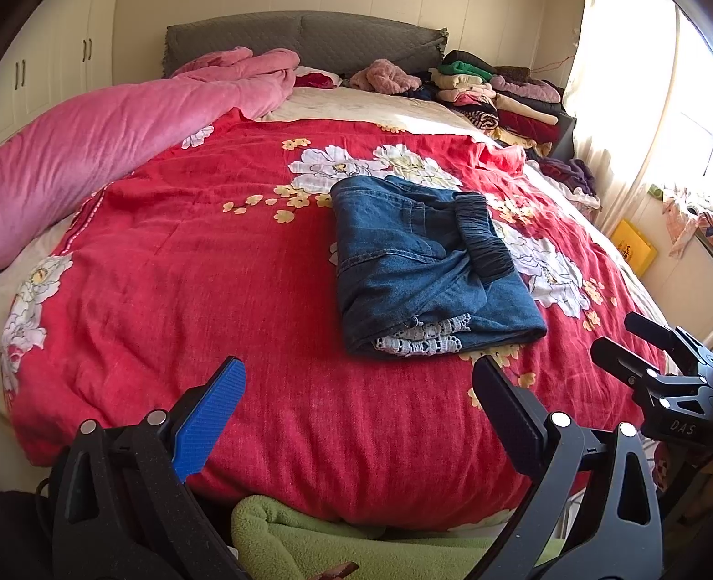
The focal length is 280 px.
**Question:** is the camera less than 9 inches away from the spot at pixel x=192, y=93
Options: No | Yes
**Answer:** No

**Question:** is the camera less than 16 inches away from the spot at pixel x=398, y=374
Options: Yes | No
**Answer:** Yes

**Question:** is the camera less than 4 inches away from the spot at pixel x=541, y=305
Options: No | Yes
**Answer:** No

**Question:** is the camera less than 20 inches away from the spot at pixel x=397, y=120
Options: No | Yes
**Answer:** No

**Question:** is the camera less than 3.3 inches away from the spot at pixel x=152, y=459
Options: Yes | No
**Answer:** Yes

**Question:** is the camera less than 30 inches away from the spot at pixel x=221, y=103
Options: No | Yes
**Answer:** Yes

